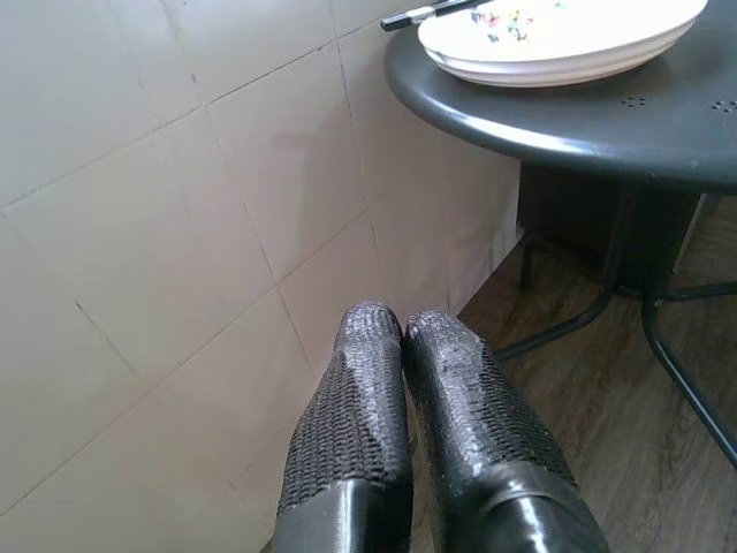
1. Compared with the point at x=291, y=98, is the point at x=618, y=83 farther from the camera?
no
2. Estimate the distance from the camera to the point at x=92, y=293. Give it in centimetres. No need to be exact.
41
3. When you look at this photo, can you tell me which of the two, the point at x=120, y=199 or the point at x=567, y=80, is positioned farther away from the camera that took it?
point at x=120, y=199
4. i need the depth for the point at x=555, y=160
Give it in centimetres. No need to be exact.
31
